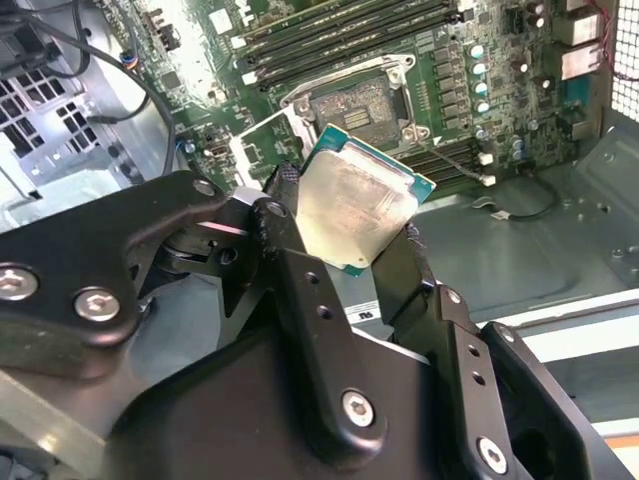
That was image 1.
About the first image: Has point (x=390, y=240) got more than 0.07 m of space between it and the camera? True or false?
true
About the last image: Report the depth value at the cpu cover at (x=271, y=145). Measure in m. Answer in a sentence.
It's roughly 0.319 m from the lens.
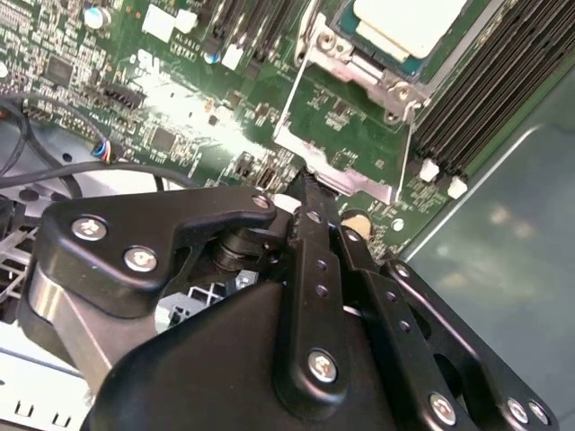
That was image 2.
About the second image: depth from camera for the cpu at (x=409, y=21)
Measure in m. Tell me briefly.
0.159 m, roughly.
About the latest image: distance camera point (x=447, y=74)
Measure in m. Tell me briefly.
0.176 m, roughly.
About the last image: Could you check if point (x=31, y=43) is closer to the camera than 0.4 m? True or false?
true
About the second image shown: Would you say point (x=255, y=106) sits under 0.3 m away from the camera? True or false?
true
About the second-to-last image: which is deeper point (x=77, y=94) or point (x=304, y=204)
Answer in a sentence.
Point (x=77, y=94) is farther.
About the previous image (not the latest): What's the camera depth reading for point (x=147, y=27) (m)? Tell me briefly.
Depth: 0.270 m.
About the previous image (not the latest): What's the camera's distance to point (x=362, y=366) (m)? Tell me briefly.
0.070 m.
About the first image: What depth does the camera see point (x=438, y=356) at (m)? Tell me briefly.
Around 0.093 m.
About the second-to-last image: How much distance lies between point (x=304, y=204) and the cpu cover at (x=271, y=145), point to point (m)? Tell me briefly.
About 0.191 m.
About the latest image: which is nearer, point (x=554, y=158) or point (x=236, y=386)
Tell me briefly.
Should be point (x=236, y=386).
